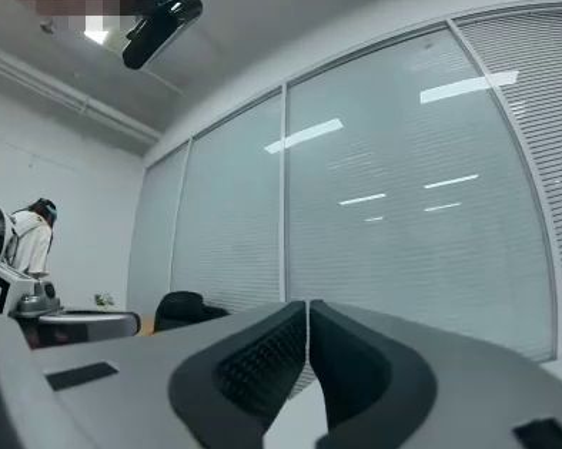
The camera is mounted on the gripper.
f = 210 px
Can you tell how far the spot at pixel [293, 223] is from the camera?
1083 mm.
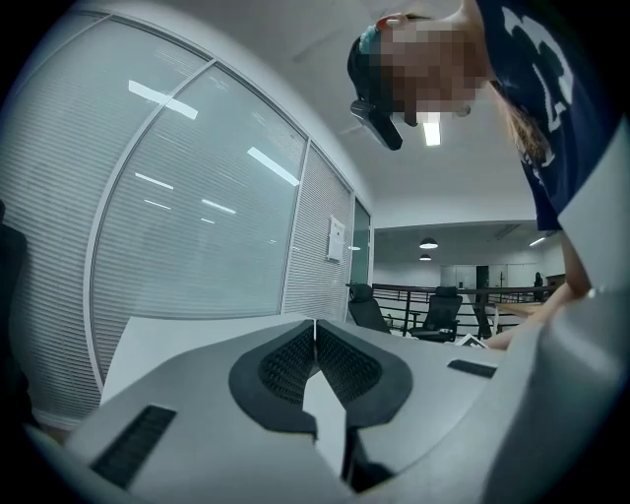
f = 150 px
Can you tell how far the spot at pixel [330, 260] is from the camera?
1637 mm.
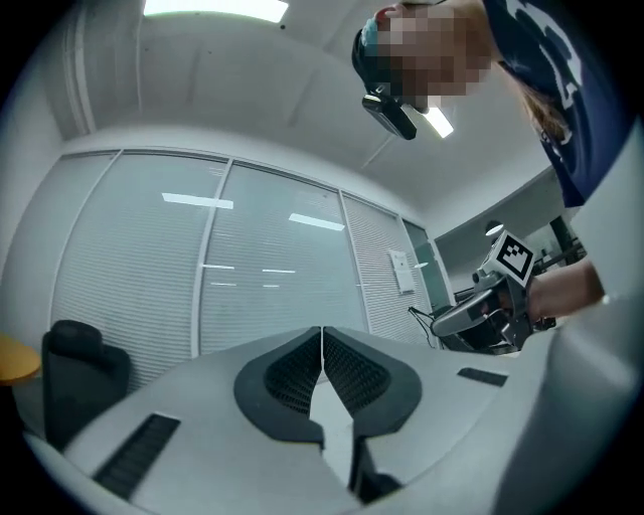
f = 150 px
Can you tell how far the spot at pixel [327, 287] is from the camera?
1064 mm.
